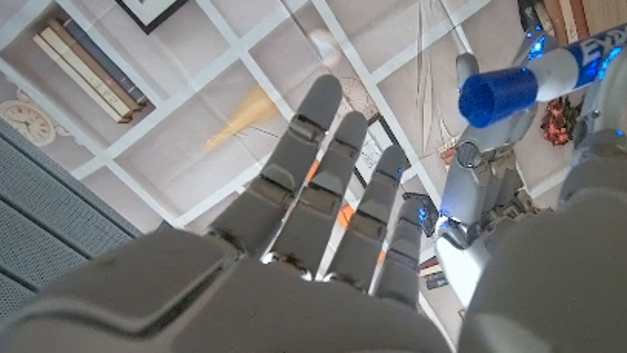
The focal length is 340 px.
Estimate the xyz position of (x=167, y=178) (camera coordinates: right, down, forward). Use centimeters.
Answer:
(-25.9, 0.6, 67.7)

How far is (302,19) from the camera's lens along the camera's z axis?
54.4 centimetres

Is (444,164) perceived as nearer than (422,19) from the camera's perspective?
No

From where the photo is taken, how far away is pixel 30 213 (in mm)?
1326

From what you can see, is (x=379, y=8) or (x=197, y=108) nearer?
(x=379, y=8)

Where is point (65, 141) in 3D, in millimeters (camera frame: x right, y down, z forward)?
(-413, -52, 665)

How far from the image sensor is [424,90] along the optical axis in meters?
0.568

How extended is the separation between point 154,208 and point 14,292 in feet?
2.604

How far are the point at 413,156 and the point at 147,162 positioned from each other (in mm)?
478

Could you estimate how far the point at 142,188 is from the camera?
690mm

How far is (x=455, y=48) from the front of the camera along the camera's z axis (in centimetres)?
53.8

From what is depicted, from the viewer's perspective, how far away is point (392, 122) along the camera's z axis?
59.4 centimetres

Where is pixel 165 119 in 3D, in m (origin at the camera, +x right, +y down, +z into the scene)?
(-0.241, -0.085, 0.632)

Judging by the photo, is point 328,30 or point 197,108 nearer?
point 328,30

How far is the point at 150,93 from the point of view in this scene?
617 mm

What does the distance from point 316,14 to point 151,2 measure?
9.36 inches

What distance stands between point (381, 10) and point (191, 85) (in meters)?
0.321

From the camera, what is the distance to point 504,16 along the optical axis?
0.513 m

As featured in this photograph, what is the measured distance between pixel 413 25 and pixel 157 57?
1.311ft

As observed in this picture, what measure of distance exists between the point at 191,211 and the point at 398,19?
49.2cm

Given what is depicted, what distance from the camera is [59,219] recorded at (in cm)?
138.5
